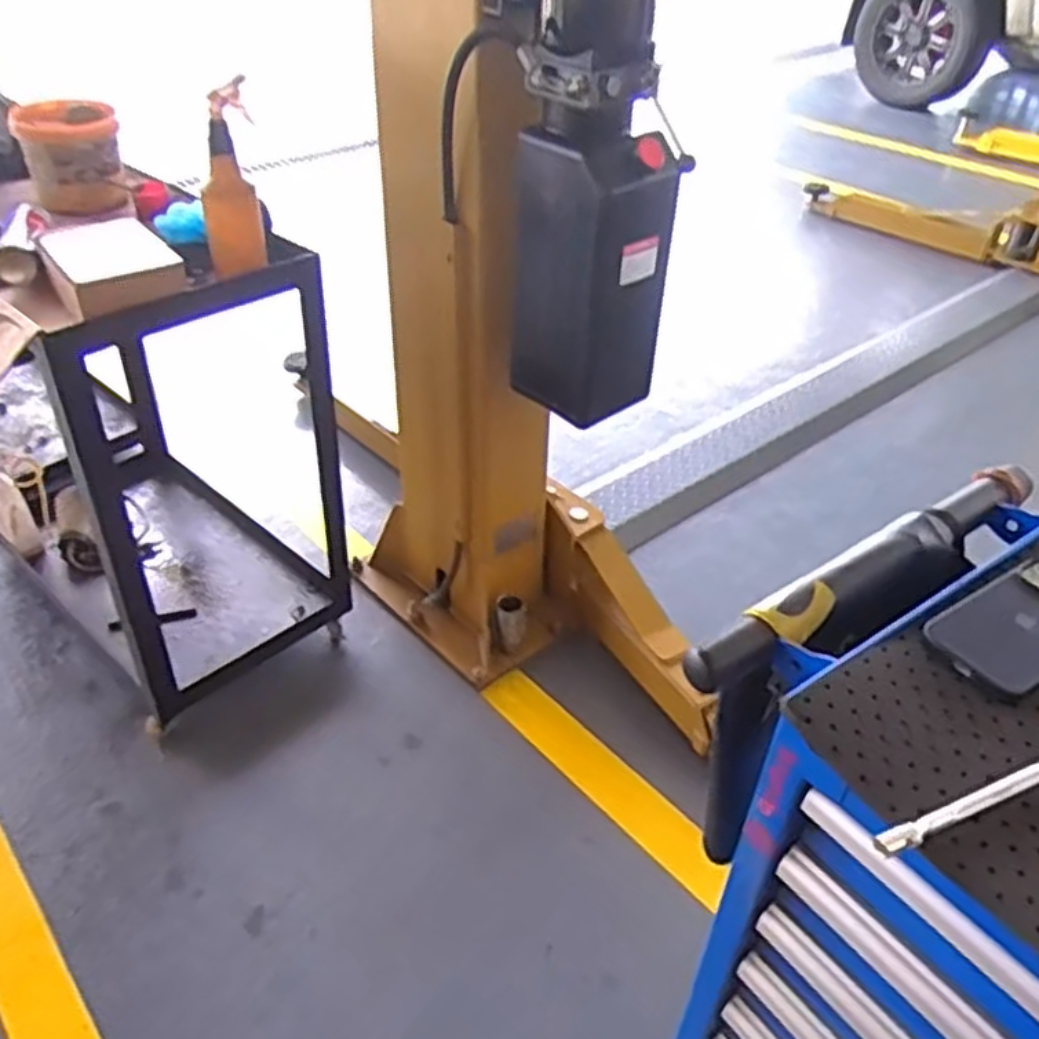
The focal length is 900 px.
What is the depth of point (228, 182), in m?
1.32
